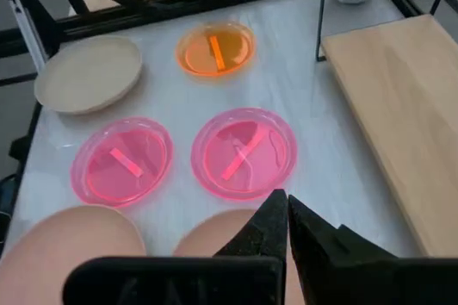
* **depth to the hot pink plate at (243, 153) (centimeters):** 41.6
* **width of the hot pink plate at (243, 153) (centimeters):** 15.7
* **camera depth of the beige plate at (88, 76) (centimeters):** 53.6
